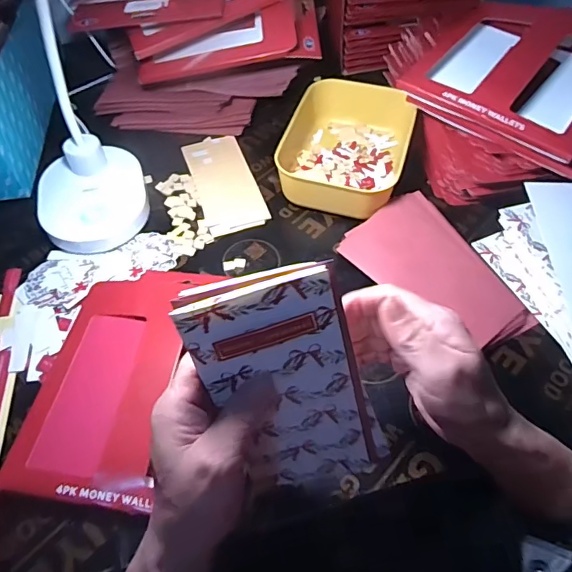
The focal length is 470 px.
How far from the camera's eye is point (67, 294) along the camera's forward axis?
490 mm

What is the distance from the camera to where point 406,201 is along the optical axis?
1.746ft

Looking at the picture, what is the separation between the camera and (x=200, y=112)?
26.10 inches

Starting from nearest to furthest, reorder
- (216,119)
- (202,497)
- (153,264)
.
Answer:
1. (202,497)
2. (153,264)
3. (216,119)

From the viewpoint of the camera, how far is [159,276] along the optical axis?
50.2 cm

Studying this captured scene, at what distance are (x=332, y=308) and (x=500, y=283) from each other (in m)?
0.302

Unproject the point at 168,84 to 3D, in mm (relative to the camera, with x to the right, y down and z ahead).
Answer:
(-166, -284, 669)

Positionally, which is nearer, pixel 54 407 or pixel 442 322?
pixel 442 322

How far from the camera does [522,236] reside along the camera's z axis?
48.1cm

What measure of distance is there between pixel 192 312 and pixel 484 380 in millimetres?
180

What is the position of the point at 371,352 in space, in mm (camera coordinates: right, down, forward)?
(63, 49, 352)

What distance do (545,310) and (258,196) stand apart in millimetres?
336

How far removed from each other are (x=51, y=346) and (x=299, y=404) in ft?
0.937

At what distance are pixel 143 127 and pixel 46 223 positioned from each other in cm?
21.5

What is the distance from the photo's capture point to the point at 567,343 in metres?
0.450

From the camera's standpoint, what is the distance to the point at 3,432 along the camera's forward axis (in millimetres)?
415

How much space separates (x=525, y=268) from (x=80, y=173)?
0.513 meters

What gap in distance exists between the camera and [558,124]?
0.481 meters

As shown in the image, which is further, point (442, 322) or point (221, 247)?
point (221, 247)

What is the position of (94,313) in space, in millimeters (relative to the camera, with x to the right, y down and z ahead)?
(-188, 27, 466)

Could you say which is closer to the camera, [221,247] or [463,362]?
[463,362]

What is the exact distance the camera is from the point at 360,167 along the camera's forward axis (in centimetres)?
58.8

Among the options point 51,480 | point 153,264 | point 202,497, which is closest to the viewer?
point 202,497
